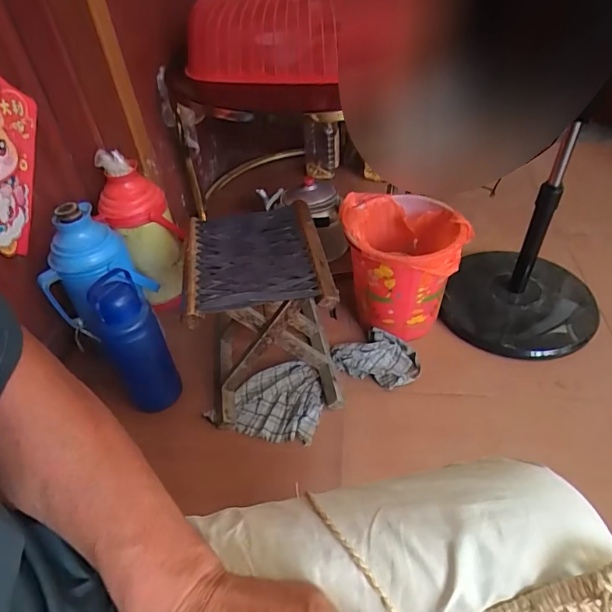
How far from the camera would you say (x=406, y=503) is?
34.1cm

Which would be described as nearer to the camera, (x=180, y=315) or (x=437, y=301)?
(x=437, y=301)

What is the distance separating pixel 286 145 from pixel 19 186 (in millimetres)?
1005

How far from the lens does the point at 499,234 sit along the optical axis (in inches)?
56.47

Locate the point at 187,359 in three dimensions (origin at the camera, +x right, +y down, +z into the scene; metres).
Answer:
(-0.315, 0.142, 1.220)

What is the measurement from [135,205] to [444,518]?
0.90 meters

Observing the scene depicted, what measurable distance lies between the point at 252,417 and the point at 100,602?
62.6 centimetres

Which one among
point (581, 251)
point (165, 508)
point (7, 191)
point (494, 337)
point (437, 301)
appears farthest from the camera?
point (581, 251)

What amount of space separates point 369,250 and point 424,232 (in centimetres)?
20.5

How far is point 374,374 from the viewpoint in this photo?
0.98 m

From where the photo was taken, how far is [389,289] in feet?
3.13

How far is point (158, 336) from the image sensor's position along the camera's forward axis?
0.88 m

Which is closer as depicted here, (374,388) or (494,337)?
(374,388)

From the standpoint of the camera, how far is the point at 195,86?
110.5cm

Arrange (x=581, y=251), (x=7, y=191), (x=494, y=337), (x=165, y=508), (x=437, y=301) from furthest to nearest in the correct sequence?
(x=581, y=251) > (x=494, y=337) > (x=437, y=301) > (x=7, y=191) > (x=165, y=508)

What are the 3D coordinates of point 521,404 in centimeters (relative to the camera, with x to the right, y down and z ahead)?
(42.3, 19.3, 90.2)

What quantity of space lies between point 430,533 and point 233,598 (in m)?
0.14

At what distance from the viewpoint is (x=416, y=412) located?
914 millimetres

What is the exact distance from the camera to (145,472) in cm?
33.0

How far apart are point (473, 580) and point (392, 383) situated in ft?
2.21

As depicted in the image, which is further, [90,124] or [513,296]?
[513,296]

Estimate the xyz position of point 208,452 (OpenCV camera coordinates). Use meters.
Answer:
(-0.191, 0.287, 0.899)

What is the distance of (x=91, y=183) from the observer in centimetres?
96.6
